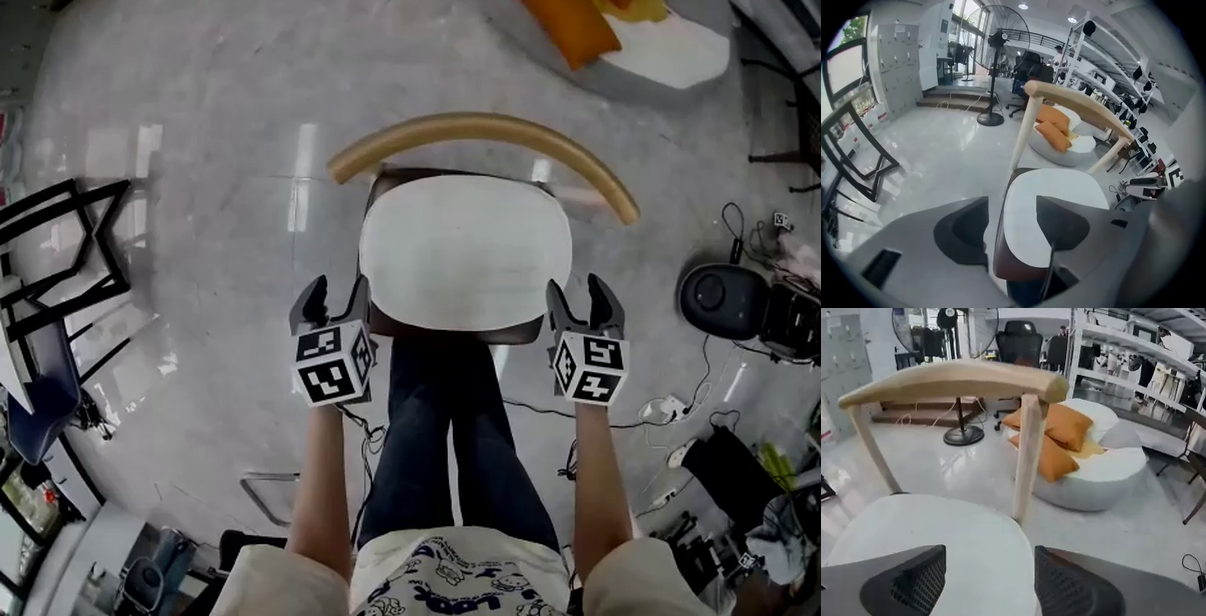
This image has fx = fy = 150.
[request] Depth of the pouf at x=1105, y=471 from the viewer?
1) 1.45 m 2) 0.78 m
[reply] 2
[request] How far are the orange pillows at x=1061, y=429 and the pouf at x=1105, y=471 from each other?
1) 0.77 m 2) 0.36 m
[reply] 2
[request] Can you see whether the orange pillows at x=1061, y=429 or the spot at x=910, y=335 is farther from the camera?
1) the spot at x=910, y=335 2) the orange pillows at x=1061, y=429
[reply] 1
